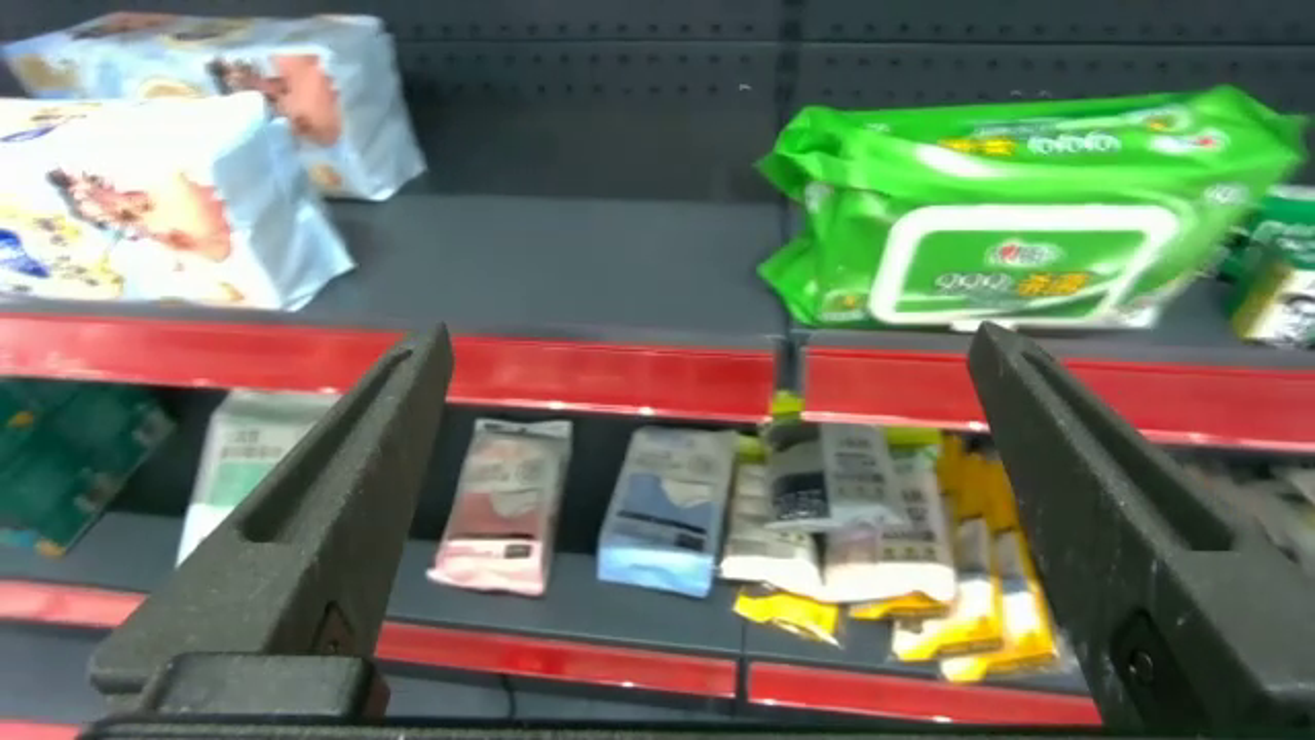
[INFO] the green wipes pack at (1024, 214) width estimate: 10.0 cm.
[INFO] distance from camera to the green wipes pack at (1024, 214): 27.3 cm.
